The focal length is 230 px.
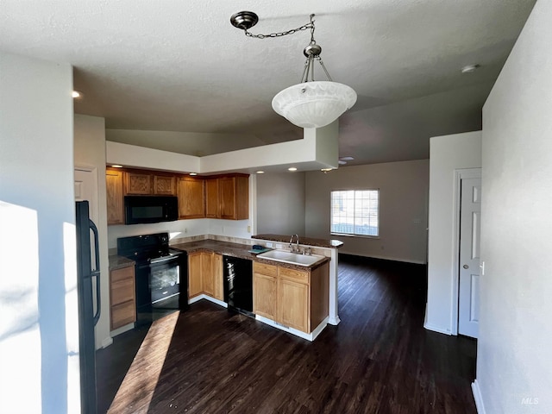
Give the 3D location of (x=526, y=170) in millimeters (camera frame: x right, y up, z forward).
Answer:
(1186, 174, 1109)

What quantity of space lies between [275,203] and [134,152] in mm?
3308

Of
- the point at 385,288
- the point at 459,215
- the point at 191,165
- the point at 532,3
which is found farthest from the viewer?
the point at 385,288

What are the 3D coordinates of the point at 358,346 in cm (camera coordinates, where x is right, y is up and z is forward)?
(95, -161, 271)

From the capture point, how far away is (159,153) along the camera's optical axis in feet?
10.7

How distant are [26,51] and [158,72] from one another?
2.45 feet

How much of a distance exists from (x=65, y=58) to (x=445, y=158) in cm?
381

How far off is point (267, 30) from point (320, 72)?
2.31ft

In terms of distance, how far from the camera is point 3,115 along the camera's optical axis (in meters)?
1.42

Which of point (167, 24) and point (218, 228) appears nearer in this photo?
point (167, 24)

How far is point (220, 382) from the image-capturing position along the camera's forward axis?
2.17 metres

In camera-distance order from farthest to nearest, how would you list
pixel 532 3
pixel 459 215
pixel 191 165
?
1. pixel 191 165
2. pixel 459 215
3. pixel 532 3

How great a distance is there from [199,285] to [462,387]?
3421 millimetres

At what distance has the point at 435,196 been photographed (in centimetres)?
301

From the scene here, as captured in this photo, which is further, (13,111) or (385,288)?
(385,288)

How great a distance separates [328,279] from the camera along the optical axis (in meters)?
3.20

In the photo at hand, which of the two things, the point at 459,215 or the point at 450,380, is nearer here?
the point at 450,380

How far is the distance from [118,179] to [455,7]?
3643 millimetres

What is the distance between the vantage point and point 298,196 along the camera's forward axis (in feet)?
23.8

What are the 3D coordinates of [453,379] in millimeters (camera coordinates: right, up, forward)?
(1666, -1618, 2203)

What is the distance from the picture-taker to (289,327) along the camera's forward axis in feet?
9.75

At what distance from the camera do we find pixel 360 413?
6.07 ft

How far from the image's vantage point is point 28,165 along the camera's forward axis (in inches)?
58.7
